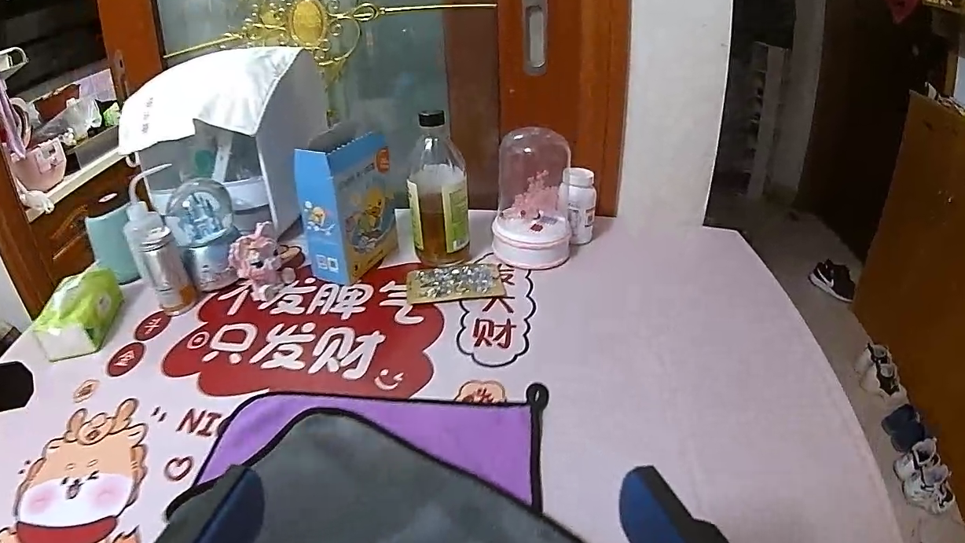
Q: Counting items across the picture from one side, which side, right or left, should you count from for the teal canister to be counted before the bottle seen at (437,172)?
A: left
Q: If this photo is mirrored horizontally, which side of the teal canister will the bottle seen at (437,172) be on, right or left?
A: left
